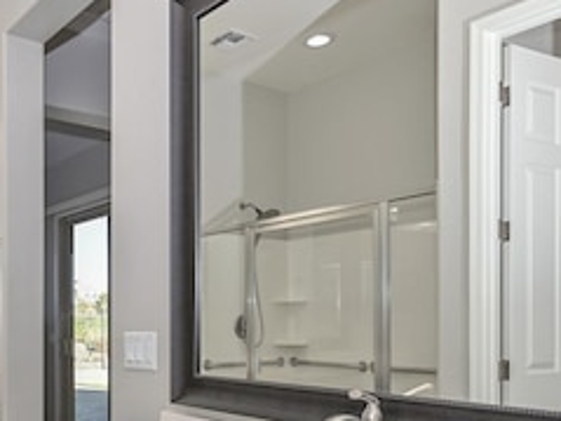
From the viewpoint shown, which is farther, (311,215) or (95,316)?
(95,316)

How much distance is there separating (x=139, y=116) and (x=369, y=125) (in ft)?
2.50

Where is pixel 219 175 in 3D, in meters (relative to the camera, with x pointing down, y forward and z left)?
(-0.09, 1.70, 0.17)

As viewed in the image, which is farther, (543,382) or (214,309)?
(214,309)

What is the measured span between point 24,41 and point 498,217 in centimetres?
229

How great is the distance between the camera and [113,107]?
2.06 meters

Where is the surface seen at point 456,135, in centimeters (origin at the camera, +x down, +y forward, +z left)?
(-12, 133, -29)

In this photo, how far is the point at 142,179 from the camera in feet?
6.20

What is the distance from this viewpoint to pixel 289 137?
1.61 meters

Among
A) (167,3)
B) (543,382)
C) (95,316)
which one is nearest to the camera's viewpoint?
(543,382)

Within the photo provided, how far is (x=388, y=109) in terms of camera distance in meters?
1.44

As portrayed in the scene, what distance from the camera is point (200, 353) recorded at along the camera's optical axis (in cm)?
164

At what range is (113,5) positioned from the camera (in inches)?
82.8

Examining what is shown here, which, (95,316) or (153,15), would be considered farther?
(95,316)

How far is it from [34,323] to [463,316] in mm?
1970

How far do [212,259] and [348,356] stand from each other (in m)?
0.46

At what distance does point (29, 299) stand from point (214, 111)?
4.56 feet

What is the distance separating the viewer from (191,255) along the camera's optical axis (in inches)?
67.0

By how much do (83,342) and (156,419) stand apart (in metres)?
3.20

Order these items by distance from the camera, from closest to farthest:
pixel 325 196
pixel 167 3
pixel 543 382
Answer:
pixel 543 382
pixel 325 196
pixel 167 3

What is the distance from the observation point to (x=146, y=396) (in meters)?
1.78

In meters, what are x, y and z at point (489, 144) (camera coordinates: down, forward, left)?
(-0.10, 1.28, -0.33)

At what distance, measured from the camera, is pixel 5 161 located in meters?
2.65
